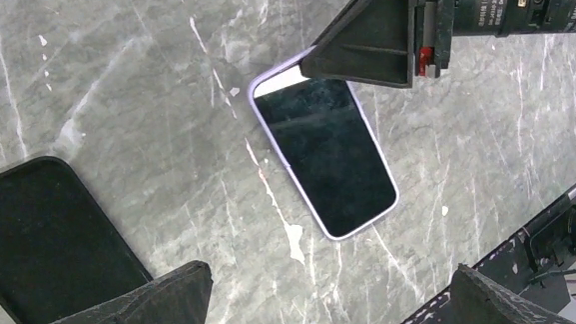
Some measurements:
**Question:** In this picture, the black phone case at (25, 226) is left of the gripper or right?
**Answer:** left

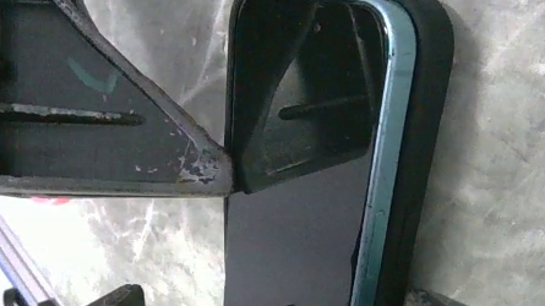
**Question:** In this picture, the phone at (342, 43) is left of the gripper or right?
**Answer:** right

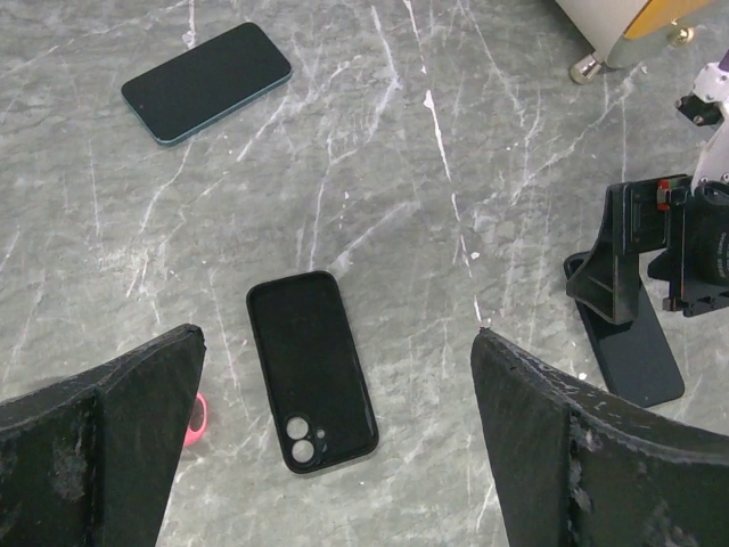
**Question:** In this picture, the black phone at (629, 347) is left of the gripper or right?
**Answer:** right

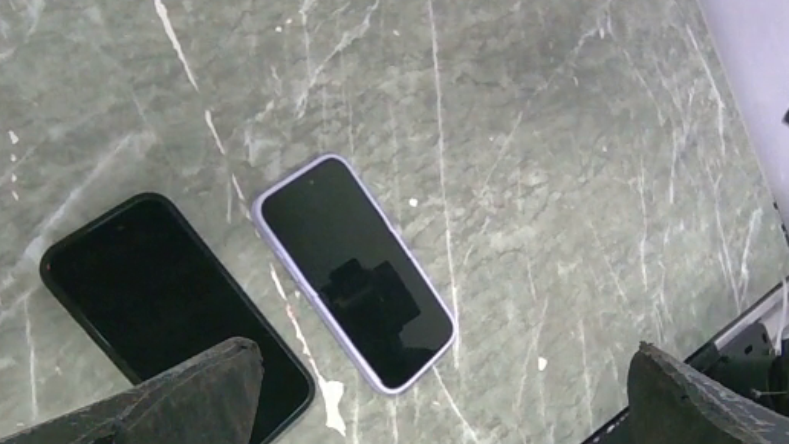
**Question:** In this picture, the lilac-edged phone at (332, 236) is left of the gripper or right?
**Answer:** left

